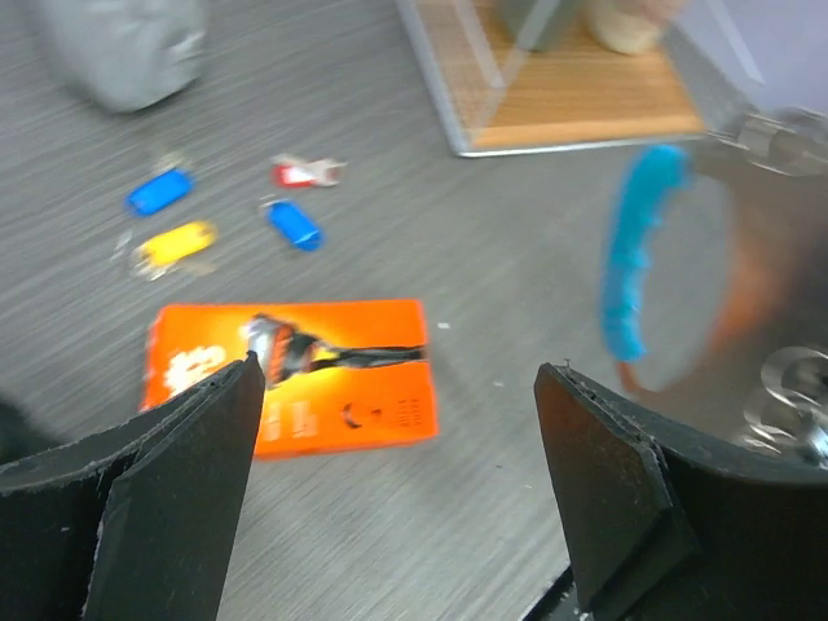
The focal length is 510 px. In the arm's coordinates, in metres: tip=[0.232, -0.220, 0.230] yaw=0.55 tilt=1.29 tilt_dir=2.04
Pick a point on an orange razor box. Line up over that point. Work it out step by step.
Orange razor box: pixel (349, 387)
Spot straight below the gripper: (327, 461)
Error right in the picture: about 0.010 m
Error up in the picture: about 0.045 m
Picture right, in the arm's axes = (cos(yaw), sin(yaw)) = (cos(0.55), sin(0.55)) = (0.853, 0.523)
Picture up, in the arm's axes = (-sin(yaw), cos(yaw)) = (-0.523, 0.853)
Move = error right * picture right + error up * picture up = 0.010 * (0.853, 0.523) + 0.045 * (-0.523, 0.853) = (-0.015, 0.044) m
Target = tip + move = (0.232, -0.220) + (-0.015, 0.044) = (0.217, -0.176) m
Length of the move = sqrt((-0.015)^2 + 0.044^2) = 0.046 m
Lined up before the move (within 0.02 m)? 0.046 >= 0.02, so no
